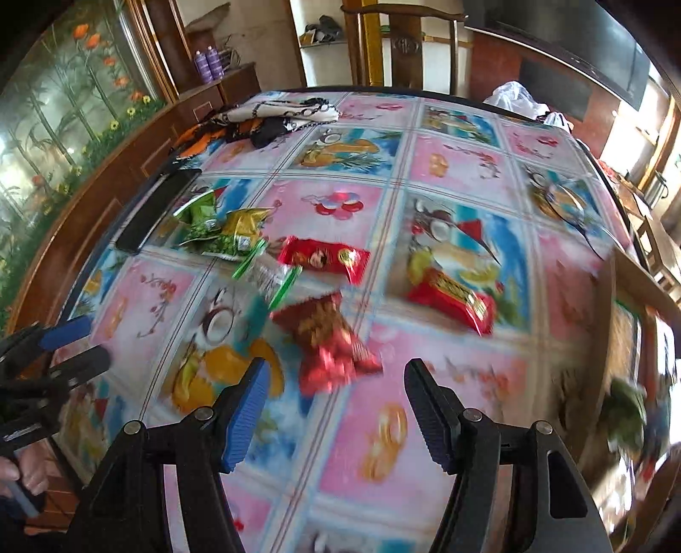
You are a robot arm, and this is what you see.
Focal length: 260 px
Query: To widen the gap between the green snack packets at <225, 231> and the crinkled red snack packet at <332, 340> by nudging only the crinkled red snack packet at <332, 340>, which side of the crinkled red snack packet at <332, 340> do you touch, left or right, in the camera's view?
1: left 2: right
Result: 1
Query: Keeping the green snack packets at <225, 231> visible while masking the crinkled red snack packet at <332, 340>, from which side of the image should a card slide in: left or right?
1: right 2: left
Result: 1
